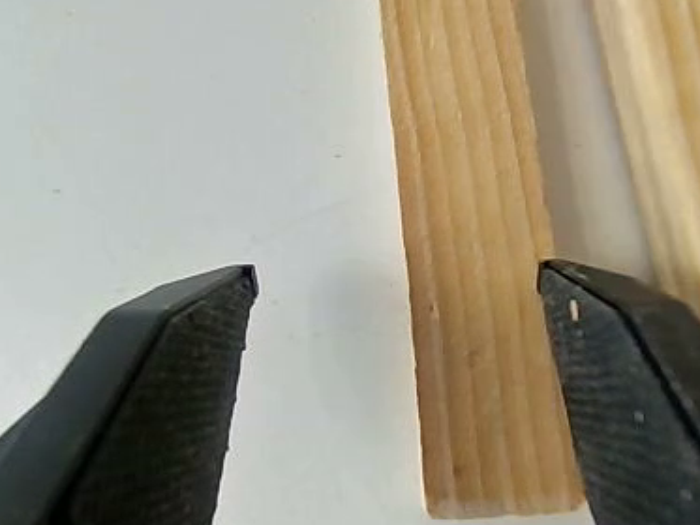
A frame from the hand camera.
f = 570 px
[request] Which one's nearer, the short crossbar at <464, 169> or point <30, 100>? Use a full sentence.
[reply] The nearer to the camera, of the short crossbar at <464, 169> and point <30, 100>, is the short crossbar at <464, 169>.
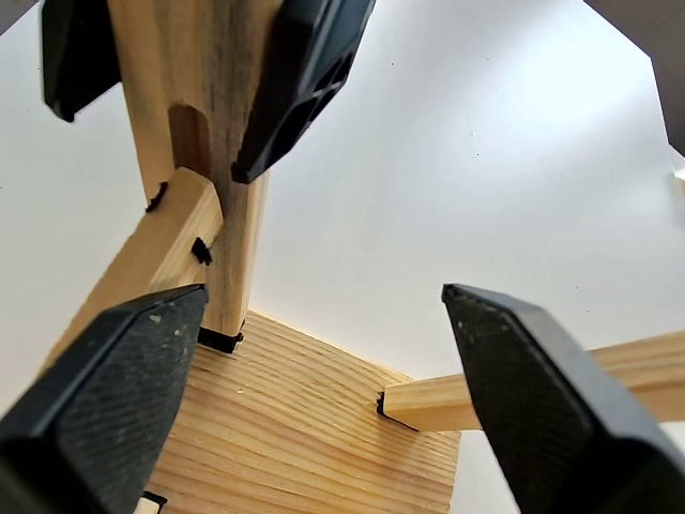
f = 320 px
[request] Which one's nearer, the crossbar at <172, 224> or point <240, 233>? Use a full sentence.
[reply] The nearer to the camera, of the crossbar at <172, 224> and point <240, 233>, is the crossbar at <172, 224>.
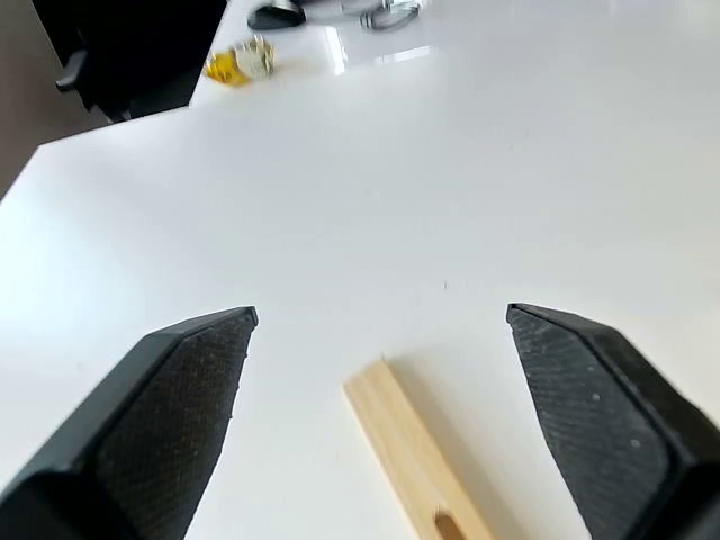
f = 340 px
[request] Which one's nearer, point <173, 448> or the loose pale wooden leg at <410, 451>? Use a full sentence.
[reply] The nearer to the camera, of point <173, 448> and the loose pale wooden leg at <410, 451>, is point <173, 448>.
